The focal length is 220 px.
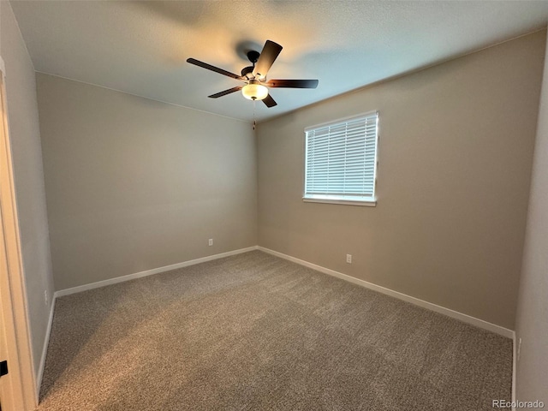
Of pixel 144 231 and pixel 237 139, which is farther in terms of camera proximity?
pixel 237 139

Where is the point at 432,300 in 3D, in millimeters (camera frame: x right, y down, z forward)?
(1696, 1010, 2324)

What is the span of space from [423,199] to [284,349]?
203 centimetres

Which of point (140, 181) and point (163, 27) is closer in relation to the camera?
point (163, 27)

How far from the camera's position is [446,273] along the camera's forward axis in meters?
2.22

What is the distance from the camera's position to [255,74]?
186cm

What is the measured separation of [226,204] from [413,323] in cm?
319

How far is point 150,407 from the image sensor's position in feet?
4.26

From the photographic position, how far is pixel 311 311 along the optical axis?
2311 mm

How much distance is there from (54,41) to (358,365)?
3604 millimetres

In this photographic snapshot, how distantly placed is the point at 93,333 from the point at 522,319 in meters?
3.33

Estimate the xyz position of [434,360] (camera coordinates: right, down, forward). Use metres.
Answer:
(1.21, 1.17, 1.65)

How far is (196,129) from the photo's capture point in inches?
141

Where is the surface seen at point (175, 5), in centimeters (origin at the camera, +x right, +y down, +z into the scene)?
(-68, -137, 149)

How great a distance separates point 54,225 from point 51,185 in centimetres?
47

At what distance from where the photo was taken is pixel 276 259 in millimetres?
3973

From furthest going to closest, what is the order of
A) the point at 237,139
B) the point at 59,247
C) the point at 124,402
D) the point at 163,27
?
the point at 237,139 → the point at 59,247 → the point at 163,27 → the point at 124,402

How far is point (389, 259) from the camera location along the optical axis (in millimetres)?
2627

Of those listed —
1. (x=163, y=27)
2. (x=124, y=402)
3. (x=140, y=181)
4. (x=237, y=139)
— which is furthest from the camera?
(x=237, y=139)

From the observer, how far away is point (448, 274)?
7.24 ft

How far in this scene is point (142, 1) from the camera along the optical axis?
1.45m

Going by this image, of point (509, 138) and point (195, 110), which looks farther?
point (195, 110)

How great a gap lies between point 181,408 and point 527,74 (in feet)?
11.3
